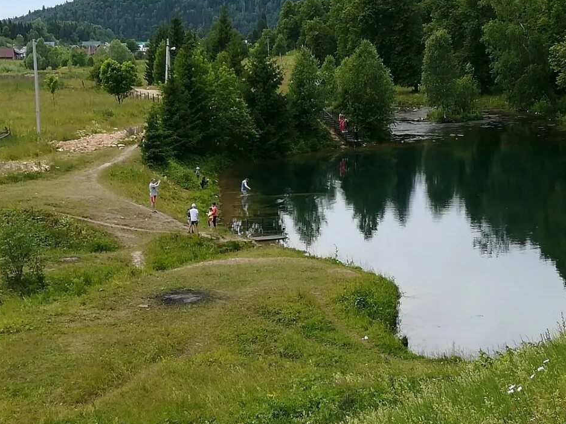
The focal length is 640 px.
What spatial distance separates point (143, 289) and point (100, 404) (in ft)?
24.8

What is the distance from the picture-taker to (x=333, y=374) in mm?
13197

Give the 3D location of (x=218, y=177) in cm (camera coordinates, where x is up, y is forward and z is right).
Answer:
(237, 4328, -435)

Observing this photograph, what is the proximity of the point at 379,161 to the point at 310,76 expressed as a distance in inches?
398

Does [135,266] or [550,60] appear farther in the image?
[550,60]

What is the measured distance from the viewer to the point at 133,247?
24.6m

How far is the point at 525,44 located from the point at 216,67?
29.4 metres

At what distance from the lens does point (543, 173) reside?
4106 cm

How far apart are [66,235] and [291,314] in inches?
453

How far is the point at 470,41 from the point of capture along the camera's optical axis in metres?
75.2

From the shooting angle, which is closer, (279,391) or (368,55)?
(279,391)

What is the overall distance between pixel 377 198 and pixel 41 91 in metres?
47.1

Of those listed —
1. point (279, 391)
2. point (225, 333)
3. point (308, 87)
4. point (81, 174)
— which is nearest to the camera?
point (279, 391)

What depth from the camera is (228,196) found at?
37.3 m

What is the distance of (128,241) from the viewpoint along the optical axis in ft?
82.9

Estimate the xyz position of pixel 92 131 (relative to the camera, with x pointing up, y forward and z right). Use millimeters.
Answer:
(5686, 45460, -13433)

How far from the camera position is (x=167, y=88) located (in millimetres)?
43173

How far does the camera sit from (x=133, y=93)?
7305cm

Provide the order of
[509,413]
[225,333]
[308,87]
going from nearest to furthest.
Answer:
[509,413], [225,333], [308,87]

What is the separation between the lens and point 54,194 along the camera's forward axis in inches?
1147

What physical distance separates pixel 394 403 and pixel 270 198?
27595mm

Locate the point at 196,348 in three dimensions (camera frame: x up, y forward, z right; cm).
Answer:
(-316, 1495, -199)

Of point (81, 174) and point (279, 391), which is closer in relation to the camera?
point (279, 391)
